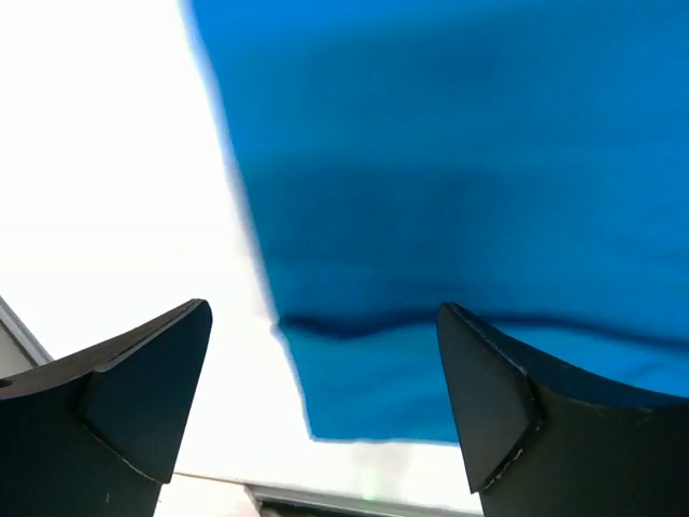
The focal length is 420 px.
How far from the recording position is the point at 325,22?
0.143 m

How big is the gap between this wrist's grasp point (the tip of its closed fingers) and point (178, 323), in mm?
49

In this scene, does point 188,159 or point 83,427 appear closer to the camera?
point 83,427

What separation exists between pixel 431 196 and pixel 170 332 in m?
0.112

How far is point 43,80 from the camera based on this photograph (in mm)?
183

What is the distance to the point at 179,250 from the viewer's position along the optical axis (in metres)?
0.227

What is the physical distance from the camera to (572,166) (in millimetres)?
153

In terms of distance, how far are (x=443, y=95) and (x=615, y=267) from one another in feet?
0.333

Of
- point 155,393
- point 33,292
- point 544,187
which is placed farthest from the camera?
point 33,292

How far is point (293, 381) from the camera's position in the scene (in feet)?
0.904

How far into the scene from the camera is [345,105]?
15.9 centimetres

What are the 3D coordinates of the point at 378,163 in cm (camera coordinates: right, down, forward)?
(1.7, -4.0, 17.0)

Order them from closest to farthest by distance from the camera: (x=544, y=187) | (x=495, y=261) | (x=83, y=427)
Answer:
(x=83, y=427)
(x=544, y=187)
(x=495, y=261)

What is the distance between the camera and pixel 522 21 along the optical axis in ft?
0.429

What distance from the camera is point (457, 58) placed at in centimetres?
14.1

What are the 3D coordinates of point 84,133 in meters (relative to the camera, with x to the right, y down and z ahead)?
(-0.117, -0.060, 0.195)

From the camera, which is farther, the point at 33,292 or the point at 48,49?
the point at 33,292

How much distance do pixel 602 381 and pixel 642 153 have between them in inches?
4.17

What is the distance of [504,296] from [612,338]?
55 millimetres

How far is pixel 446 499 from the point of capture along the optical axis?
0.323m

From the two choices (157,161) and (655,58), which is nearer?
(655,58)

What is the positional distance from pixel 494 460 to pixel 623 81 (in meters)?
0.123

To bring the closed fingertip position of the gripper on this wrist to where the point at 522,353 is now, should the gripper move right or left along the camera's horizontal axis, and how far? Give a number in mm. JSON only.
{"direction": "right", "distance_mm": 47}

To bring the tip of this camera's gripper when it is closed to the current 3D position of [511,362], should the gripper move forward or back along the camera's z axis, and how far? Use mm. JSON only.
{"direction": "back", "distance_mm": 60}

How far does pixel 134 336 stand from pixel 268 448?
0.267m

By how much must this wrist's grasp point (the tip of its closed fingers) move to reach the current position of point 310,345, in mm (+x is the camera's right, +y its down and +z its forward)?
(-10, 32, 99)

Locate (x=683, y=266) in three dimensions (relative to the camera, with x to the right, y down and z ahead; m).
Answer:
(0.137, 0.002, 0.165)
